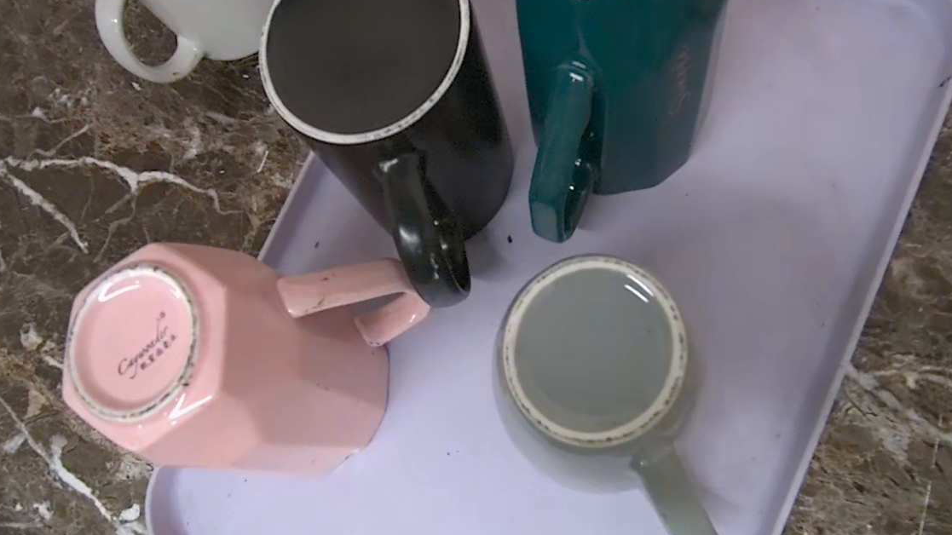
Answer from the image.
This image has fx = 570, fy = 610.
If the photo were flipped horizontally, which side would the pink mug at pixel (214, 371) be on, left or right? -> Right
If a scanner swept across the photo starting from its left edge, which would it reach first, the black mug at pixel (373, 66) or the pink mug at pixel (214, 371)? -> The pink mug
